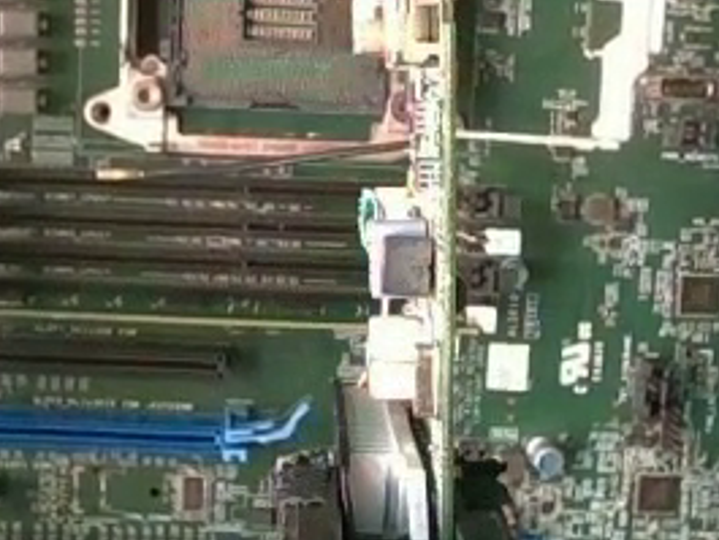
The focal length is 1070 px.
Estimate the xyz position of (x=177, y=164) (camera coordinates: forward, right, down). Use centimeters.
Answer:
(29.0, -5.0, -2.9)

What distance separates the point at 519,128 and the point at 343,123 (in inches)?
1.92

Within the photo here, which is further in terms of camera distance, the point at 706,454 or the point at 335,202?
the point at 706,454

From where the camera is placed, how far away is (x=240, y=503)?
1.013 ft

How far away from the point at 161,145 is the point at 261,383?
0.237 feet

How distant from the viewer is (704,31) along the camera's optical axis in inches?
11.55

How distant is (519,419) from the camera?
1.013 ft

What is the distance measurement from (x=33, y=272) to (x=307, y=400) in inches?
3.28

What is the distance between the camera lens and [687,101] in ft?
0.96

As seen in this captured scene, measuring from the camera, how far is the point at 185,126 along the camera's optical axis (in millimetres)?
289

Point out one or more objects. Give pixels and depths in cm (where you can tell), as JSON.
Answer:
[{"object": "gpu", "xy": [416, 503]}, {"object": "CPU socket", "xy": [256, 28], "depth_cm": 28.4}]

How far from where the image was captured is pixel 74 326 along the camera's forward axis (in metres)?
0.30

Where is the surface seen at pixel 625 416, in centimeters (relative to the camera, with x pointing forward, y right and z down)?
(31.0, 7.6, 4.1)

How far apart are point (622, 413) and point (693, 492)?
32 mm

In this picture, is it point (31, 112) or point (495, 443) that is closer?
point (31, 112)

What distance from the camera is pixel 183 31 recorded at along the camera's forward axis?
0.929 ft

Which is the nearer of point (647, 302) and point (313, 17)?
point (313, 17)

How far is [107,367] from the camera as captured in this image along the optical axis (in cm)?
29.6
